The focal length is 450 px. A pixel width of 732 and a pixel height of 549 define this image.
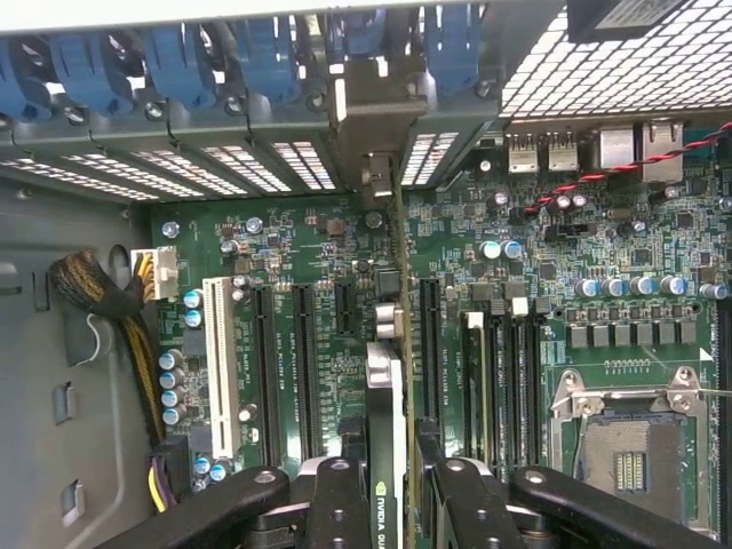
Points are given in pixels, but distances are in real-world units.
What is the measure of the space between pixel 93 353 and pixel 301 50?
0.148 meters

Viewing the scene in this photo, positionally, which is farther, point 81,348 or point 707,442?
point 707,442

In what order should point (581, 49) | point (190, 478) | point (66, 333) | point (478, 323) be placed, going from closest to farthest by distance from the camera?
1. point (581, 49)
2. point (66, 333)
3. point (478, 323)
4. point (190, 478)

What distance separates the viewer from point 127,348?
209 mm

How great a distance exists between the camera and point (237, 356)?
0.732ft

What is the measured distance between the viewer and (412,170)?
0.176 meters

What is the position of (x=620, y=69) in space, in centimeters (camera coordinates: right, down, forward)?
(7.9, -6.6, 13.8)

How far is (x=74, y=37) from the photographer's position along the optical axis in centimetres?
9.5

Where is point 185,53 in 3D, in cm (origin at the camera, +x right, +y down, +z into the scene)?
(-3.9, -4.9, 9.7)

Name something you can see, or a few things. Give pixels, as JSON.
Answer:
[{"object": "gpu", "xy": [388, 389]}]

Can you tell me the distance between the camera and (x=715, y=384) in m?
0.218

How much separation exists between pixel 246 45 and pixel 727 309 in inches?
9.53

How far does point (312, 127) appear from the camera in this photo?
0.376 ft

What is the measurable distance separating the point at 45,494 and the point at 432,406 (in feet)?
0.524

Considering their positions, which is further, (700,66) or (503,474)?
(503,474)

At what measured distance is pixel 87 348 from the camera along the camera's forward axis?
0.585 feet

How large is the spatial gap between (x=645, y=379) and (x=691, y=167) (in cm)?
10.5

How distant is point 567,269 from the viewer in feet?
0.715
